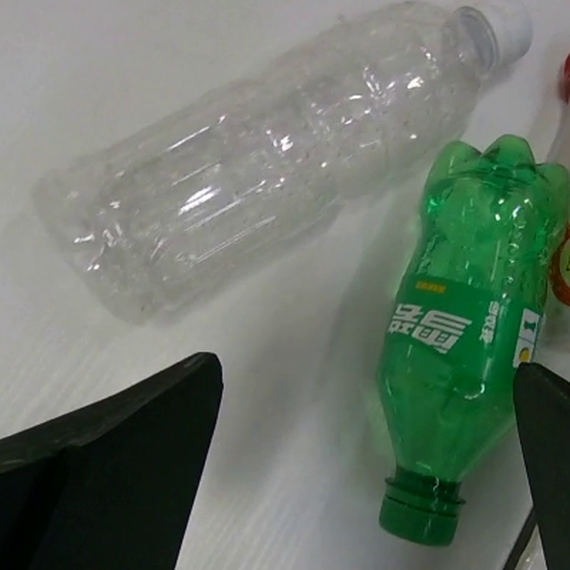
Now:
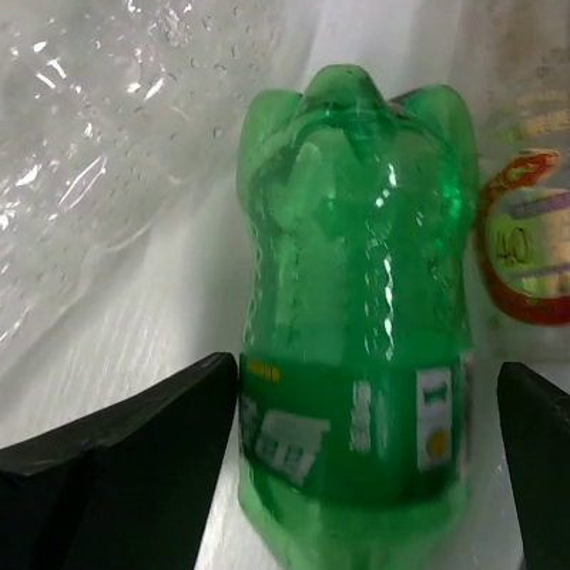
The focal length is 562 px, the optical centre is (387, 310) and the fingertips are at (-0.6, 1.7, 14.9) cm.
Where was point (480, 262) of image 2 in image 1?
[553, 273]
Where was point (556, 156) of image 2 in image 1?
out of view
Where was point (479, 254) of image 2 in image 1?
[554, 267]
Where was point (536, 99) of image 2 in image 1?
out of view
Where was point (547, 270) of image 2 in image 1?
out of view
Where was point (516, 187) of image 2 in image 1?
out of view
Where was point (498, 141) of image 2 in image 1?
out of view
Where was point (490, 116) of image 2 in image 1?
out of view
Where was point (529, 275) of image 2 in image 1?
out of view
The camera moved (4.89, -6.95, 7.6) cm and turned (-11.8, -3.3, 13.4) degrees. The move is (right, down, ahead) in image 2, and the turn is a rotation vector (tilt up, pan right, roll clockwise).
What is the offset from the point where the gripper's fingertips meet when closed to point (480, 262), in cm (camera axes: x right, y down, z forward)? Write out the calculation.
Same point in image 1: (553, 273)
Lens distortion: small
Corrected for the turn = (553, 273) rotated by (11.8, 3.3, -13.4) degrees = (569, 108)
Shift in y = 108 − 262 = -154 px
Pixels from centre = 108 − 310 = -202 px
Depth = (focal length × move down − pixels from centre × move ahead) ÷ shift = (562 × (-6.95) − (-202) × 7.6) ÷ (-154) = (-3905.9 − (-1535.2)) ÷ (-154) = -2370.7 ÷ (-154) = 15.4 cm
Right of the camera = (x − centre x) × depth ÷ focal length = (480 − 387) × 15.4 ÷ 562 = 2.5 cm
Down from the camera = (y − centre y) × depth ÷ focal length = (262 − 310) × 15.4 ÷ 562 = -1.3 cm
From the fingertips = (right, down, depth) − fingertips = (2.5, -1.3, 15.4) − (-0.6, 1.7, 14.9) = (3.1, -3.0, 0.5) cm
Would closing now pinch that exact spot? no
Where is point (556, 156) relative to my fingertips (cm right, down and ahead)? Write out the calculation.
Same point in image 1: out of view, so can't triangulate
Estimated depth ≈ 13.7 cm
Right of the camera = (x − centre x) × depth ÷ focal length = (556 − 387) × 13.7 ÷ 562 = 4.1 cm
Down from the camera = (y − centre y) × depth ÷ focal length = (156 − 310) × 13.7 ÷ 562 = -3.8 cm
From the fingertips = (right, down, depth) − fingertips = (4.1, -3.8, 13.7) − (-0.6, 1.7, 14.9) = (4.7, -5.5, -1.2) cm
Would closing now pinch that exact spot? no
